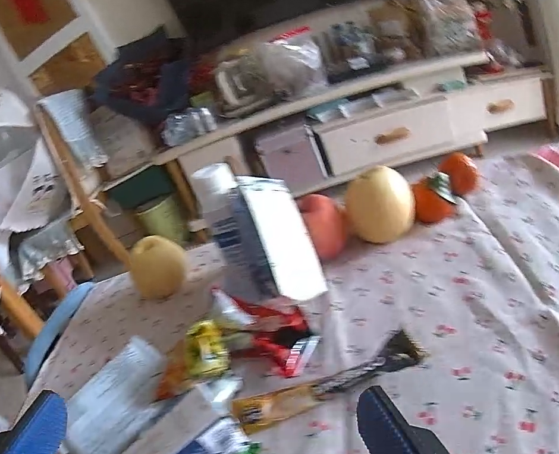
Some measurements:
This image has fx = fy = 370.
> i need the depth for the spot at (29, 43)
roughly 1363 millimeters
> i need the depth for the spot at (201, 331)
roughly 281 millimeters
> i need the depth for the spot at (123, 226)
roughly 1573 millimeters
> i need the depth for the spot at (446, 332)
roughly 268 millimeters
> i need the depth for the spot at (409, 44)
roughly 1358 millimeters
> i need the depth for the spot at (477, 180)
roughly 406 millimeters
